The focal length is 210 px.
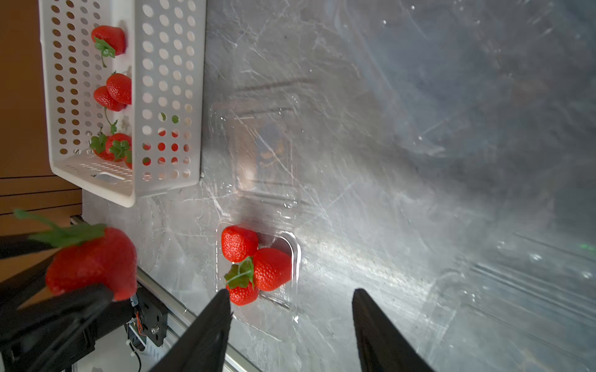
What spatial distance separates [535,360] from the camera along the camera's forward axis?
13.6 centimetres

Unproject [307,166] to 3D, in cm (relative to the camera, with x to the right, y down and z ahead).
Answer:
(1.4, -1.4, 20.3)

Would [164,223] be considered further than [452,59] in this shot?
Yes

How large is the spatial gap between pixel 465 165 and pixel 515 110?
0.04 metres

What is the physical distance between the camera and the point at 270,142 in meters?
0.22

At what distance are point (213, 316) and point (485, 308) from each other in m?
0.18

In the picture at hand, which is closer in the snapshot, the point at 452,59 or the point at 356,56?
the point at 452,59

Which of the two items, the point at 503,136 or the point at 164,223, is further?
the point at 164,223

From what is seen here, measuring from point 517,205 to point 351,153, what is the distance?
0.11 metres

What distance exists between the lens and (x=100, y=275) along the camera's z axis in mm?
115

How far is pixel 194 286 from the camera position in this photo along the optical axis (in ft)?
1.00

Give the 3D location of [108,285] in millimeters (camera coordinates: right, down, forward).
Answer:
(-104, 55, 118)

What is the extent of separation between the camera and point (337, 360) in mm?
205

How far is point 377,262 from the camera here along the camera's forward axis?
17.9 cm

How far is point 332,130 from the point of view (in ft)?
0.62

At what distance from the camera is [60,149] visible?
327mm

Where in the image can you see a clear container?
[295, 254]

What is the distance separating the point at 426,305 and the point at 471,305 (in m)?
0.03
